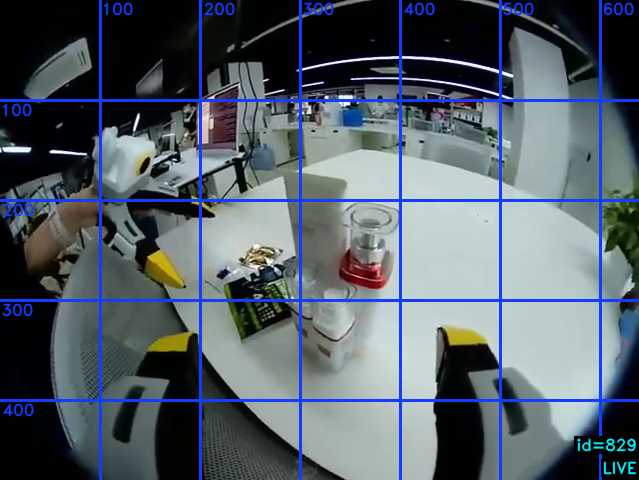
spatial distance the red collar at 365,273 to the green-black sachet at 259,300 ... 19.2 cm
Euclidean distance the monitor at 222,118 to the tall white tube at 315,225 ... 63.0 cm
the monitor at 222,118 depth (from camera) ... 55.4 cm
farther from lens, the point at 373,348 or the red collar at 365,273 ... the point at 373,348
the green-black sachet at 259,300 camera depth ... 28.3 cm
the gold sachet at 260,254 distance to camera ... 37.9 cm
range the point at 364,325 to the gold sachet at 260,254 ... 25.9 cm
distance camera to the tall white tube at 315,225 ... 16.1 cm
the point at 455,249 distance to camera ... 34.6 cm
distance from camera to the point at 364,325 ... 17.1 cm
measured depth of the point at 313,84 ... 472.6 cm
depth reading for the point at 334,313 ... 14.1 cm
